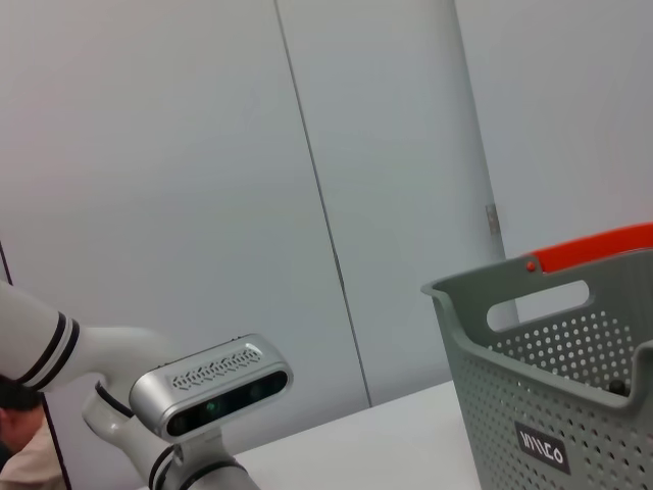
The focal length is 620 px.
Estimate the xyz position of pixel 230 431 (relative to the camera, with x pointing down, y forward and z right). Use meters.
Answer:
(0.246, 0.833, -0.138)

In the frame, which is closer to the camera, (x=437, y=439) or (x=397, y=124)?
(x=437, y=439)

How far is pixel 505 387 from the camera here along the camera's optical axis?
0.43m

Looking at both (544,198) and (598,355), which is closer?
(598,355)

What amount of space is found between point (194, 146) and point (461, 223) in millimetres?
399

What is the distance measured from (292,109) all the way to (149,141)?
0.632ft

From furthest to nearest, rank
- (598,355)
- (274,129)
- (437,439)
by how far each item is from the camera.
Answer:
(274,129)
(437,439)
(598,355)

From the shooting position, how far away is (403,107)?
2.900ft

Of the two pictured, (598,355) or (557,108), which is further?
(557,108)

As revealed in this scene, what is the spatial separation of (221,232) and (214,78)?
0.20 m

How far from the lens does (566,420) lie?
0.36 m

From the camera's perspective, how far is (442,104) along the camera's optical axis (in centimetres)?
89.8

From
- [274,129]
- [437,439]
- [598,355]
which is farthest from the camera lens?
[274,129]

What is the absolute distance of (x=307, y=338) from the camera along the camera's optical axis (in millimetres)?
861

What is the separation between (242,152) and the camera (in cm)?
82.5

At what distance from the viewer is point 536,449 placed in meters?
0.41

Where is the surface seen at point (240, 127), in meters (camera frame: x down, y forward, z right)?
(-0.161, 0.823, -0.123)

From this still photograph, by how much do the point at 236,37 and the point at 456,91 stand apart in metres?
0.32

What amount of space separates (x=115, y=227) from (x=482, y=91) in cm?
52.7

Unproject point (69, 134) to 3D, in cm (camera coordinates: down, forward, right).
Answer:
(-14.0, 76.7, -32.3)

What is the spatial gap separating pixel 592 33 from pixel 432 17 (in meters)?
0.27

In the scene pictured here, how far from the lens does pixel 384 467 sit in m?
0.67

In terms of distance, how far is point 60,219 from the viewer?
768 mm
